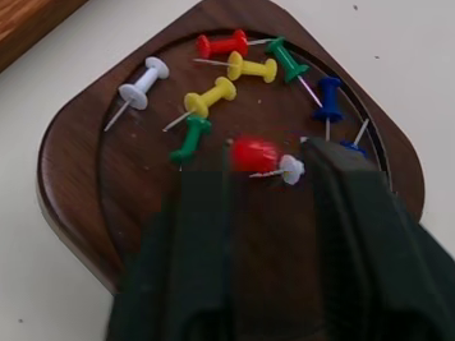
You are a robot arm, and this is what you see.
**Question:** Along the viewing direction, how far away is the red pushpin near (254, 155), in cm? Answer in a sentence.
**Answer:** The red pushpin near (254, 155) is at a depth of 13.3 centimeters.

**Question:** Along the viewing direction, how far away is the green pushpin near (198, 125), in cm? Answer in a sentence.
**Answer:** The green pushpin near (198, 125) is at a depth of 13.3 centimeters.

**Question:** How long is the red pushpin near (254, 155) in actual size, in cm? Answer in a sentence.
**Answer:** The longest measurement of the red pushpin near (254, 155) is around 1.3 centimeters.

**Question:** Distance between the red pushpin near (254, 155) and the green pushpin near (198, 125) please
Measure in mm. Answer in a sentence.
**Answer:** Between the red pushpin near (254, 155) and the green pushpin near (198, 125), the distance is 17 millimeters.

